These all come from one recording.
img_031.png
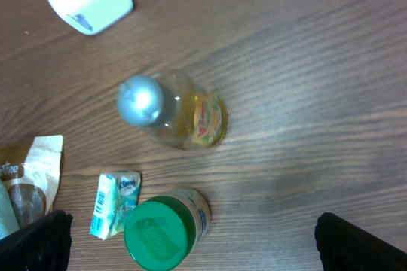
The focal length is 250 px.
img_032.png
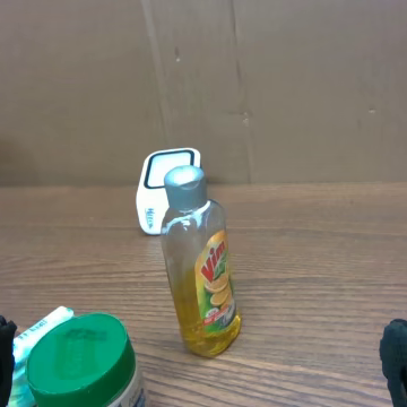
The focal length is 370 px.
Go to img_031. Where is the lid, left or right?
Left.

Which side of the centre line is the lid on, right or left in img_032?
Left.

